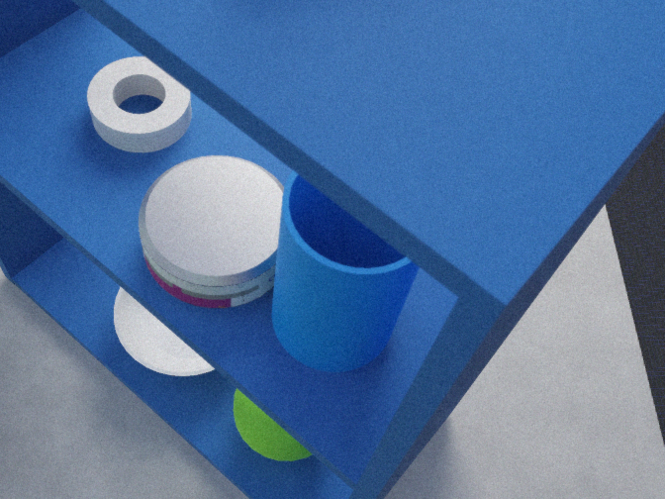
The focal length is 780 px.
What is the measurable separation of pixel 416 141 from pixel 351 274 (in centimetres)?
11.5

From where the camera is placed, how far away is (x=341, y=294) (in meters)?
0.35

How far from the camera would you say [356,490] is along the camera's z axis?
40.3 centimetres

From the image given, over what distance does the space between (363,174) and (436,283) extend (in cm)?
25.3

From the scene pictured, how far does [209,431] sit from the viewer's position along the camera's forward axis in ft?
2.07

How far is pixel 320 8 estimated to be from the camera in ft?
0.82

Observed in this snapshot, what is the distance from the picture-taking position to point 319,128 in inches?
8.83

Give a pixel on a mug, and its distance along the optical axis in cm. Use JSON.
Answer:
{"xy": [329, 294], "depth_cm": 35.1}

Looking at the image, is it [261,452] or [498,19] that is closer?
[498,19]

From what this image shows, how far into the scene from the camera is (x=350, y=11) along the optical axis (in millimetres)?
249

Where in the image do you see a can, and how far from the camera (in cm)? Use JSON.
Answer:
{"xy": [213, 231], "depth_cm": 42.3}

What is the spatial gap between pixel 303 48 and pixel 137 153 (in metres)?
0.27

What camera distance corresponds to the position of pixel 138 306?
2.175 ft

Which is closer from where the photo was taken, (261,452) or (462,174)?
(462,174)

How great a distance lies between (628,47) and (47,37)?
40.0 cm

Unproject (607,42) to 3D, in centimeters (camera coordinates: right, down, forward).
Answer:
(9.0, -6.8, 25.5)

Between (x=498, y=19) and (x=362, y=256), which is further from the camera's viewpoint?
(x=362, y=256)

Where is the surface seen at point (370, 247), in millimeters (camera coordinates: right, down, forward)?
(21, -1, 432)

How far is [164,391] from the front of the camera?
2.112ft
